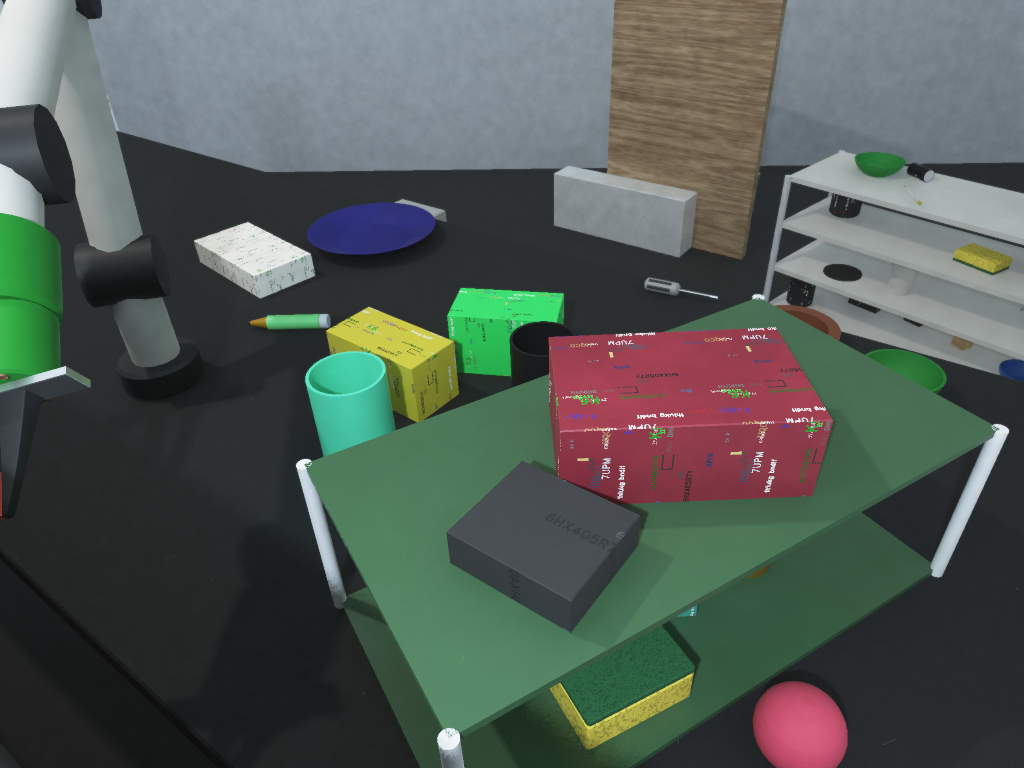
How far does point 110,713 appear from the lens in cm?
149.5

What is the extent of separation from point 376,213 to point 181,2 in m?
3.247

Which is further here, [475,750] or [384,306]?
[384,306]

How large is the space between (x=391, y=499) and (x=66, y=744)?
1.405 meters

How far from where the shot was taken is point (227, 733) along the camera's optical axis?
51.1cm

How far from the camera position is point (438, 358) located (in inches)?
30.46

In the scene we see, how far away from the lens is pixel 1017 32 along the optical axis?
11.513 feet

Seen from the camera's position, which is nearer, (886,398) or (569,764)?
(569,764)

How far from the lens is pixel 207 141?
406.3 cm

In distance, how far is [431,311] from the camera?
3.221 ft

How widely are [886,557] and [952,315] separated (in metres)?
1.521

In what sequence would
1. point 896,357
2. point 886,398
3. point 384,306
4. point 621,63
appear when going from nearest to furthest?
point 886,398 → point 896,357 → point 384,306 → point 621,63

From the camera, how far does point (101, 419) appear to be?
0.811 m

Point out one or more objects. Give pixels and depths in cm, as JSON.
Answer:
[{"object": "marker", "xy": [293, 321], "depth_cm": 94.4}, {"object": "plate", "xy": [371, 229], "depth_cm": 120.0}]

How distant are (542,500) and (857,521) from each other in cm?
35.7

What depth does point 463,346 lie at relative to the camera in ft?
2.749

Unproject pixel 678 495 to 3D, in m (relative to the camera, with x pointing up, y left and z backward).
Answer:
(-0.070, -0.105, -0.463)

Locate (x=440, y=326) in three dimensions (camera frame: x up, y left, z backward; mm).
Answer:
(74, 93, -949)
